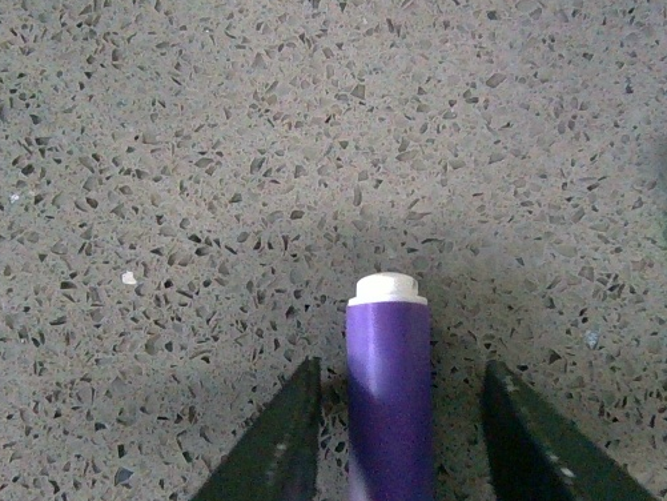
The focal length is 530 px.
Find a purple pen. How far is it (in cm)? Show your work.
Pixel: (388, 311)
Edges: (350, 429), (431, 427)
Span in the image = sqrt((431 - 350)^2 + (429 - 427)^2) = 81 px
Real span ≈ 1.5 cm
Distance = focal length * real span / span in the image = 530 * 1.5 / 81 = 9.8 cm
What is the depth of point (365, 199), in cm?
11.8
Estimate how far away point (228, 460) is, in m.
0.072
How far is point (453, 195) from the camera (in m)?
0.118
